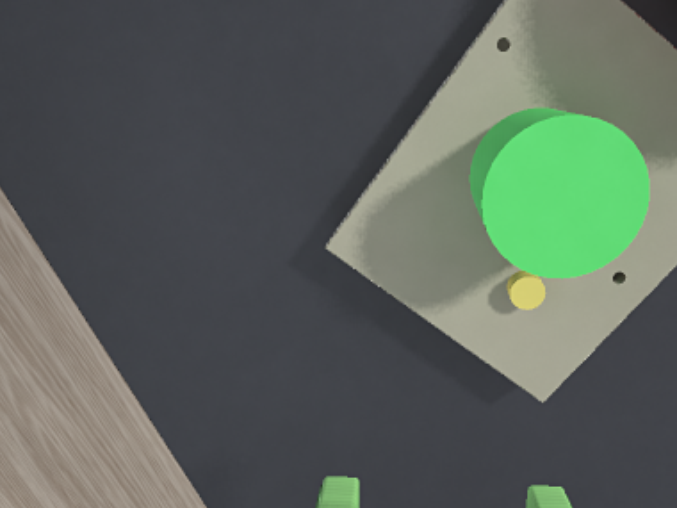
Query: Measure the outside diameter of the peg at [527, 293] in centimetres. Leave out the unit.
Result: 1.2
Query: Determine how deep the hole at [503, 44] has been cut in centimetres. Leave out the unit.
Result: 0.4
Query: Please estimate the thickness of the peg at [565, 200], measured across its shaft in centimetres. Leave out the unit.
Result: 4.2
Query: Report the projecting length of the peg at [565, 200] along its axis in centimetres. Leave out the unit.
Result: 4.0
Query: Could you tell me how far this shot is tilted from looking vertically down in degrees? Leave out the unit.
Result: 18
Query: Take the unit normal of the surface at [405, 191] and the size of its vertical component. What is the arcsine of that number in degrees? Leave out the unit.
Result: 90
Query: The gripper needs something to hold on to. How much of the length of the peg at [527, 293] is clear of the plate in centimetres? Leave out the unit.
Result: 0.7
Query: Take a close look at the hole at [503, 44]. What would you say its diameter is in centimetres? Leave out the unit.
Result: 0.4
